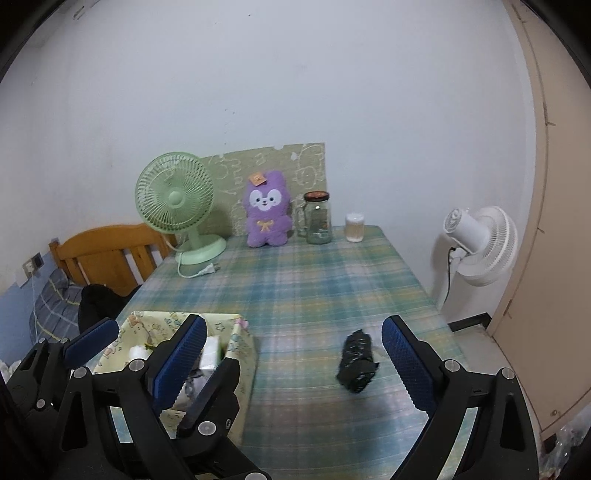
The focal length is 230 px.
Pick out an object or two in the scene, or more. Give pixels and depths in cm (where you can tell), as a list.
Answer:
- glass jar (318, 218)
- green desk fan (177, 207): 50.1 cm

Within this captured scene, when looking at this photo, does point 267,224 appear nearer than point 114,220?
Yes

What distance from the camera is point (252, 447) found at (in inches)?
7.85

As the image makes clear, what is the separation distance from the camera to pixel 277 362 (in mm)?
319

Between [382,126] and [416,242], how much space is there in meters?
0.44

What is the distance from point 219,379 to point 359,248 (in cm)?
56.6

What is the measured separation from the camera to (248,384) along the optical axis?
258 mm

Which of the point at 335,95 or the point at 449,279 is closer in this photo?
the point at 335,95

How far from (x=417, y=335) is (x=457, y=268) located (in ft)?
1.61

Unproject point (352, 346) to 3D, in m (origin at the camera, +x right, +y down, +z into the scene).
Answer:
(0.085, 0.133, 0.303)

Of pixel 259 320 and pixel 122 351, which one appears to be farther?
pixel 259 320

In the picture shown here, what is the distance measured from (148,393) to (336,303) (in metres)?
0.40

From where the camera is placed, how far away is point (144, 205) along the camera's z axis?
47.3 cm

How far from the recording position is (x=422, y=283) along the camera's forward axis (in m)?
0.87

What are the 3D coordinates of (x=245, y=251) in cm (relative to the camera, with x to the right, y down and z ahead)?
(-14.0, -1.0, 65.9)

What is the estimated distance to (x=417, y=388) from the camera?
2.68 inches

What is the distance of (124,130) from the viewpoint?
0.56 meters

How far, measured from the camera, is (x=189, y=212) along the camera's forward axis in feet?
1.74
